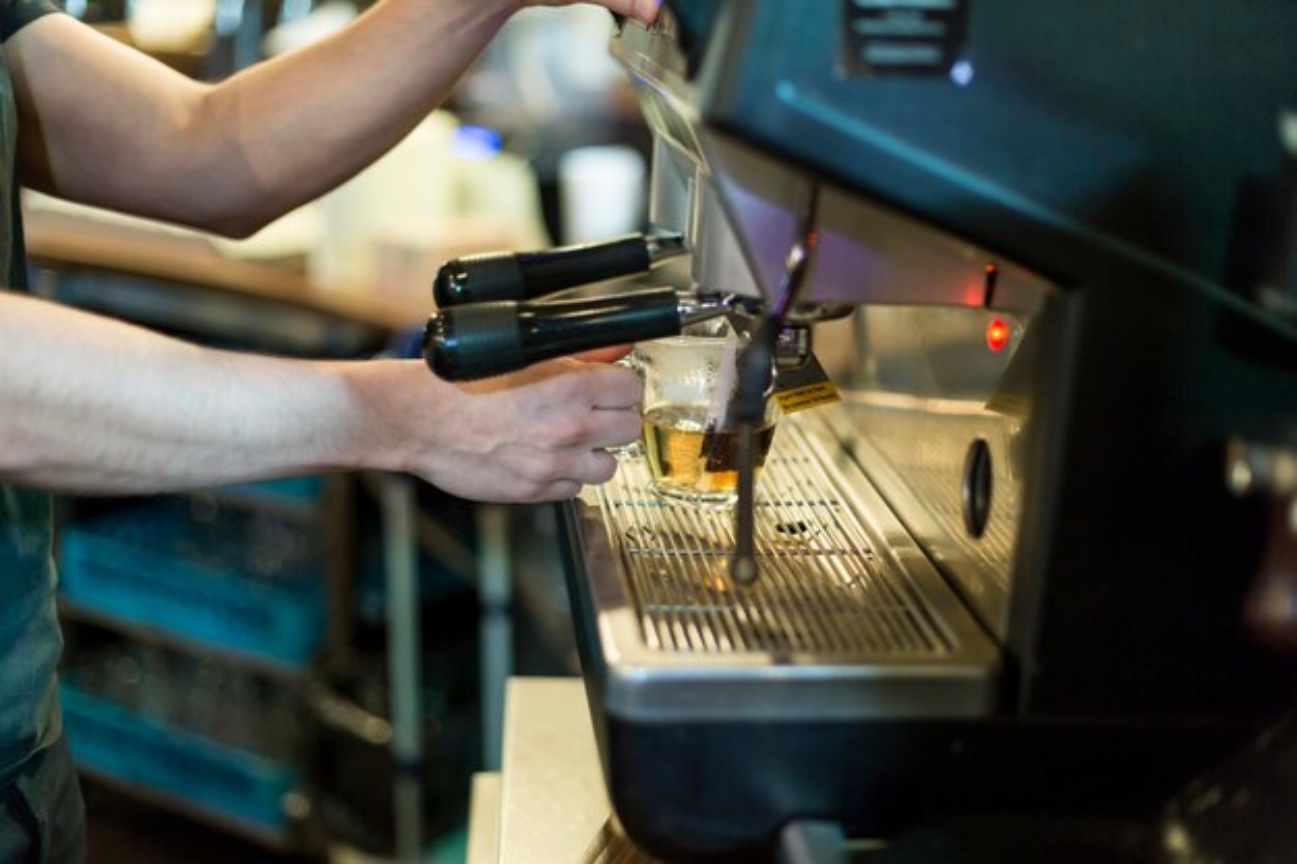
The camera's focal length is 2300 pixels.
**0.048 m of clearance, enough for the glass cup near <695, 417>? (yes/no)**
No.

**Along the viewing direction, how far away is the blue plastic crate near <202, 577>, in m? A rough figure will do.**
2.7

